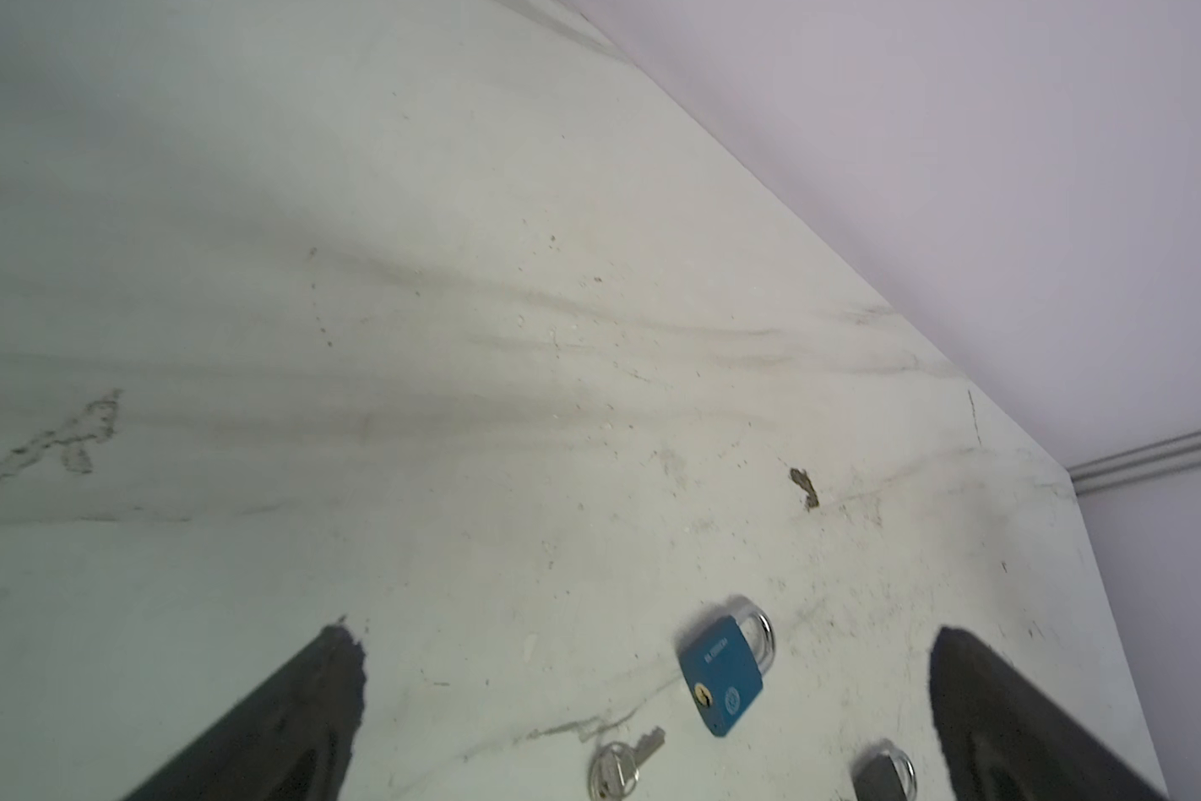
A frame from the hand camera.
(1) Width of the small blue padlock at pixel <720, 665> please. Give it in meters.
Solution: about 0.04 m
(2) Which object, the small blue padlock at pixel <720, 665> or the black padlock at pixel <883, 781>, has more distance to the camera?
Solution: the black padlock
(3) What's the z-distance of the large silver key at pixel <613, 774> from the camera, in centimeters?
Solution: about 24 cm
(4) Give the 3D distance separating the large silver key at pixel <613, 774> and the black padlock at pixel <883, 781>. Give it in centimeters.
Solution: about 18 cm
